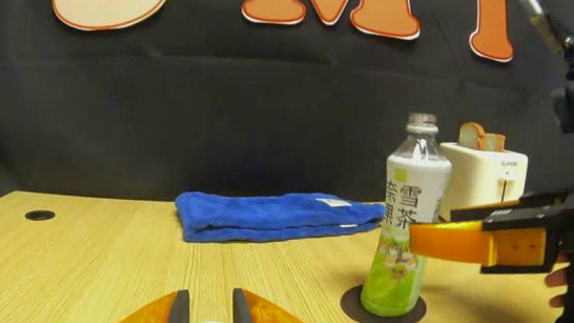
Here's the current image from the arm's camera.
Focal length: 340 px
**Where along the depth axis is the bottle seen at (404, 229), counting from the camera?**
0.297m

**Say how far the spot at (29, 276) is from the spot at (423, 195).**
0.447m

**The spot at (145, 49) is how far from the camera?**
0.589m

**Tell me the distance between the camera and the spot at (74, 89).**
0.580m

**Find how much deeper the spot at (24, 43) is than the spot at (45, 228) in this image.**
0.080m

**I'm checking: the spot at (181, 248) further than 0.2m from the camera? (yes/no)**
yes

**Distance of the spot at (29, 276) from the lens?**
0.301m

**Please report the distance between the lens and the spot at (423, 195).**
0.282m

